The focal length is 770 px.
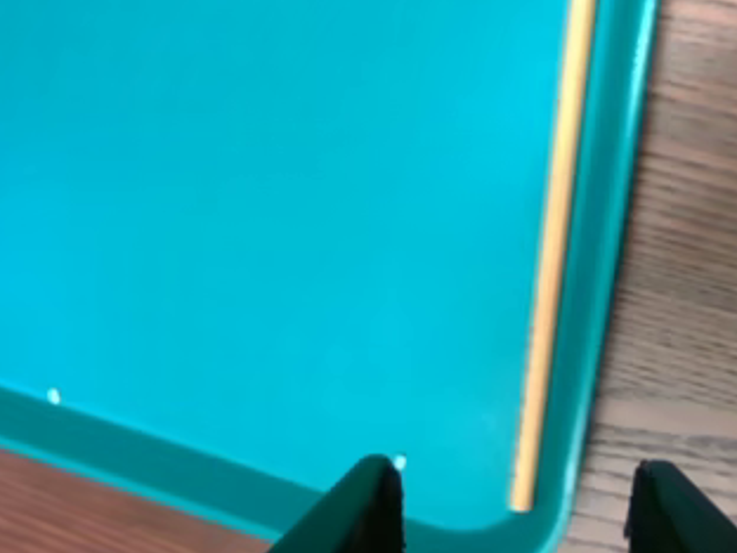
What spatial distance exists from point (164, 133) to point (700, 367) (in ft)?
0.646

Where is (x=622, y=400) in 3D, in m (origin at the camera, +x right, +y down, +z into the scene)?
(0.079, 0.039, 0.233)

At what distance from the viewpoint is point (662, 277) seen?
0.710ft

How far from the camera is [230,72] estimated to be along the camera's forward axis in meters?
0.264

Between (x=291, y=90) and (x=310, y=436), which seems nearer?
(x=291, y=90)

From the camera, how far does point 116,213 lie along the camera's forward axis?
0.302 metres

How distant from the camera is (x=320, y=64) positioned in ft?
0.811

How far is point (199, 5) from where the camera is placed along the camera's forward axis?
0.262 metres

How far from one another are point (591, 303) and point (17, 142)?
0.746 feet

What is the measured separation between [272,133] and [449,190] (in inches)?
2.55

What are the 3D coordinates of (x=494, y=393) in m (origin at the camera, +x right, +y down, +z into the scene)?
(0.042, 0.038, 0.249)

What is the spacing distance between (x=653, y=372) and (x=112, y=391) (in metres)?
0.212

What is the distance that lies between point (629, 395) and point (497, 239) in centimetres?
6.4

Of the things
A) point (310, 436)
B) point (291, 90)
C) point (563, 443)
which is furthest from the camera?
point (310, 436)

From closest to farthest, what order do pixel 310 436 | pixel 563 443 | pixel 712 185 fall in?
pixel 712 185 < pixel 563 443 < pixel 310 436

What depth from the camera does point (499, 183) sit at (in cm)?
22.9

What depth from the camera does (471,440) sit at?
258 mm

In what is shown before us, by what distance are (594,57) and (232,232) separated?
0.140 m

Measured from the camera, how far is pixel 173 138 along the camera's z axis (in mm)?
281

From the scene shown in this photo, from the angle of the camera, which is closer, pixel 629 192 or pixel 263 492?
pixel 629 192

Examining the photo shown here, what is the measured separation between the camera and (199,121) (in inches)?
10.80

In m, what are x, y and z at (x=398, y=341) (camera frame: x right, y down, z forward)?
(0.011, 0.022, 0.261)

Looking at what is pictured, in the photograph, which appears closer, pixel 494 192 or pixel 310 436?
pixel 494 192
